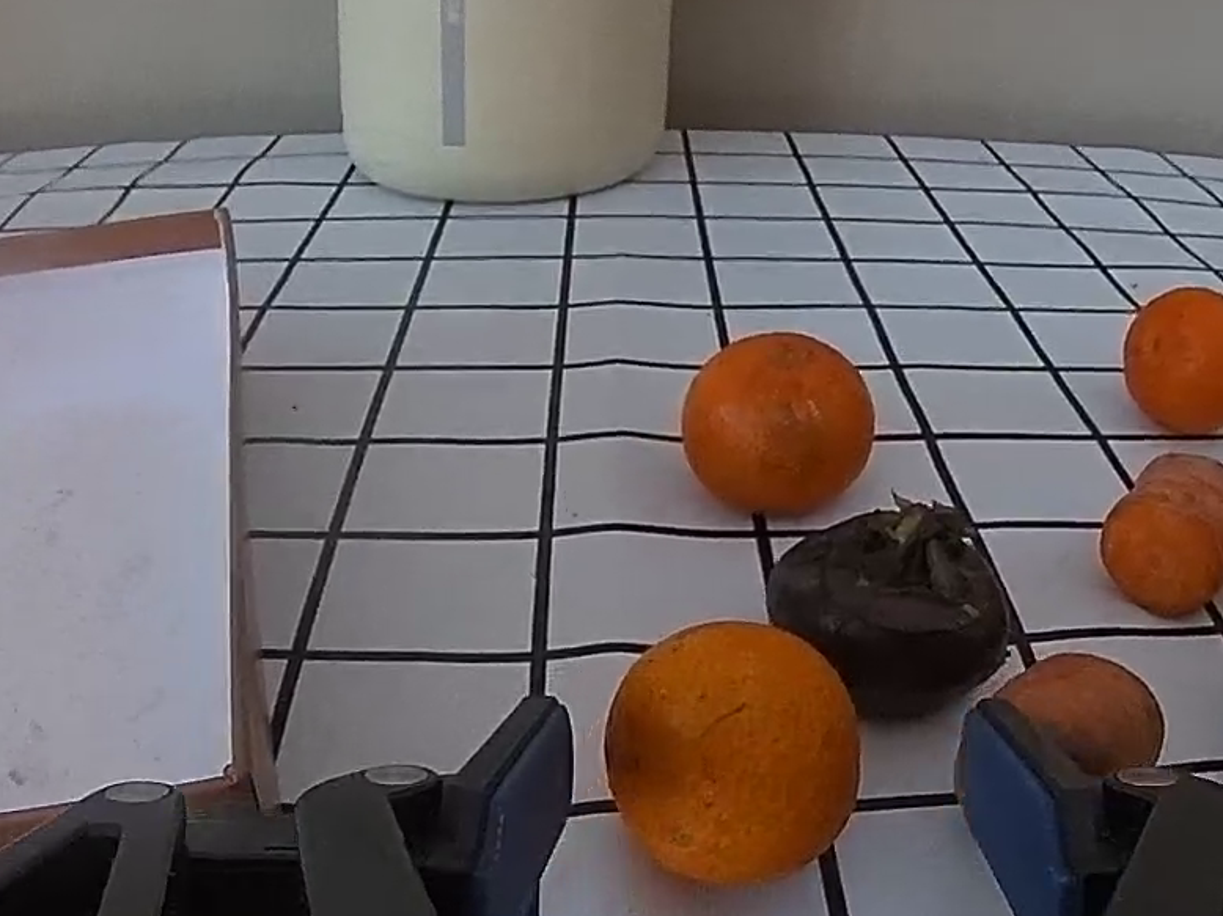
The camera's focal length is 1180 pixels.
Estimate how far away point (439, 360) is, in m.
0.321
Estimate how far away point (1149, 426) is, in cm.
31.5
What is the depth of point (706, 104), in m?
0.557
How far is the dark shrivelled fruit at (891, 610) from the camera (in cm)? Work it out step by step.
Physical size ≈ 3.8 cm
Edge pixels: (842, 522), (945, 706)
Size in the image = √((945 - 842)² + (706 - 522)²) = 211 px
Distance = focal length · physical size / size in the image = 1180 · 3.8 / 211 = 21.3 cm
